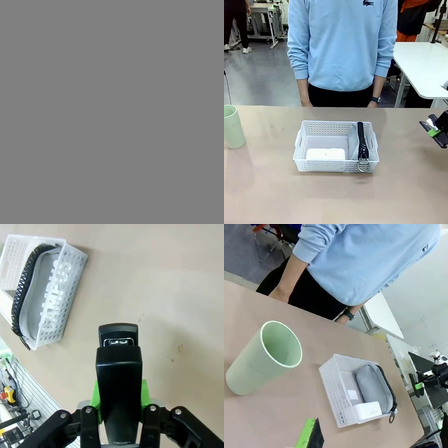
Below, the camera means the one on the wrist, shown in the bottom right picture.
Query: Could you estimate how far the spot at (359, 333) is from the camera?
[A] 55.4cm [B] 106.8cm
Result: B
Query: How far are the cup at (263, 358) and the spot at (359, 333) from each other?
[A] 35.0cm [B] 77.0cm
Result: B
Query: closer to camera: the spot at (247, 267) or the cup at (263, 358)?
[A] the cup at (263, 358) [B] the spot at (247, 267)
Result: A
Query: Kindly provide the distance between the spot at (436, 437) and the spot at (397, 380).
[A] 111.1cm [B] 59.8cm
Result: A
